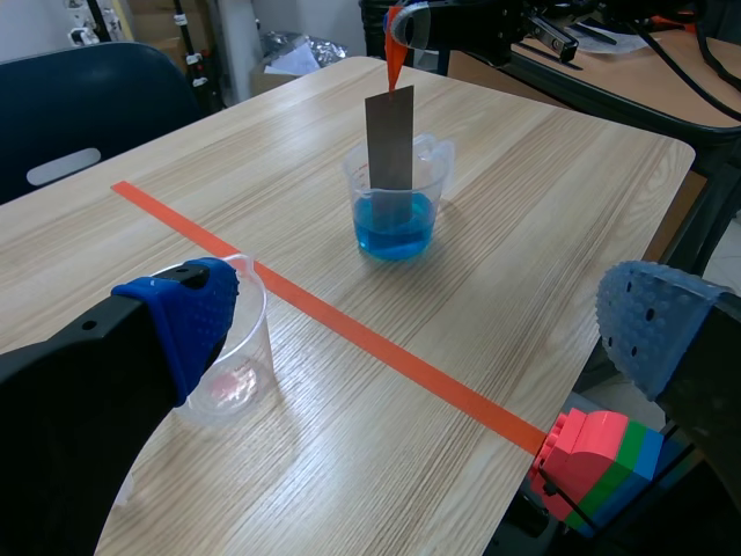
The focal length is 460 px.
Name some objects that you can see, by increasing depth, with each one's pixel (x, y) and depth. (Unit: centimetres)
colorful toy block: [601, 461], 25.5 cm
clear plastic cup: [242, 373], 28.6 cm
clear plastic cup: [391, 225], 40.7 cm
dark blue chair: [110, 99], 72.9 cm
cardboard box: [261, 82], 215.8 cm

